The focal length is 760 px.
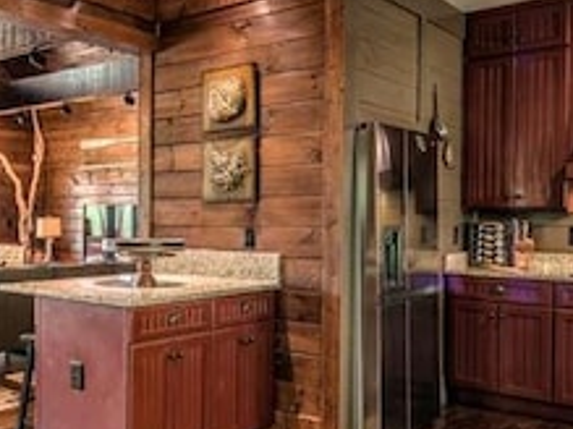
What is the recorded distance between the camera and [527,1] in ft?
19.5

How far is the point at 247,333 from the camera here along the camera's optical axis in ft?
14.1

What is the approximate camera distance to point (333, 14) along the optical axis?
4472 mm

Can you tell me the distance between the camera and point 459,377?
5693 millimetres

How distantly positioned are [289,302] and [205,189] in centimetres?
89

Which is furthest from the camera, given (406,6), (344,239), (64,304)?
(406,6)

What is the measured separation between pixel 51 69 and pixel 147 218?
16.8 feet

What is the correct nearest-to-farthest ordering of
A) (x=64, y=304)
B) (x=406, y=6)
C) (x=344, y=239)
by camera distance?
(x=64, y=304) → (x=344, y=239) → (x=406, y=6)

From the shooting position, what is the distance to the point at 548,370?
5367 mm

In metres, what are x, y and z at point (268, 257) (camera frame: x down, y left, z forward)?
(0.26, 0.13, 4.62)

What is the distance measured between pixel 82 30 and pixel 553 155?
130 inches

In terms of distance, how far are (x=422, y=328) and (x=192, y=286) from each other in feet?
5.71

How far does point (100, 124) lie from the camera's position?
10993 millimetres

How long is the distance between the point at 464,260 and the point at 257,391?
87.6 inches

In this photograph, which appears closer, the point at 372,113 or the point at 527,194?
the point at 372,113

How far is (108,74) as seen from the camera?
9141 millimetres

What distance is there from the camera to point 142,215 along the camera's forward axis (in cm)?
515

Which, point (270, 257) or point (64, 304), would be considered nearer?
point (64, 304)

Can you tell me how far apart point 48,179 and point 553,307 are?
8.23 m

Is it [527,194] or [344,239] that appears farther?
[527,194]

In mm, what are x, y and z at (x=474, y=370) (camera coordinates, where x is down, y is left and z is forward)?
(1097, -1247, 5630)

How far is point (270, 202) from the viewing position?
4650 mm

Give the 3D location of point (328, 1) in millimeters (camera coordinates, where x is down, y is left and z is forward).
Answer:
(-1142, -179, 4495)
